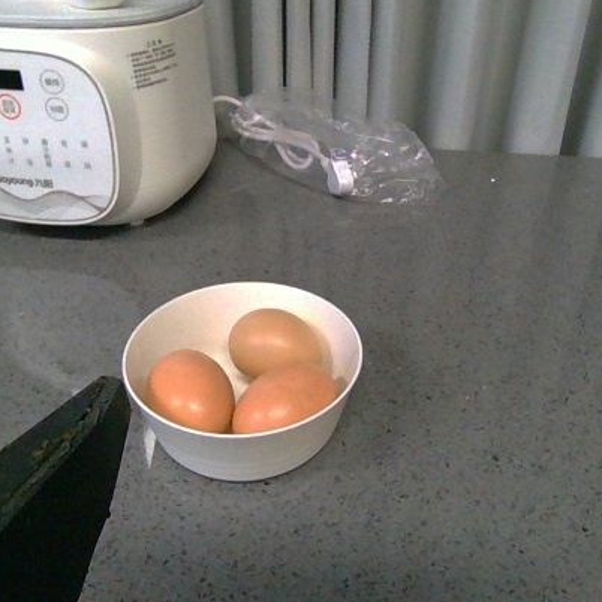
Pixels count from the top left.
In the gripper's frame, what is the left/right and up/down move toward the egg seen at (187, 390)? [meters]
left by 0.07; down by 0.13
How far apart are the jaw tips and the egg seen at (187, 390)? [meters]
0.20
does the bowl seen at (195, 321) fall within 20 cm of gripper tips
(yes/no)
No
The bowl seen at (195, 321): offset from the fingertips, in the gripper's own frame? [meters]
left by 0.08; down by 0.13; forward by 0.20
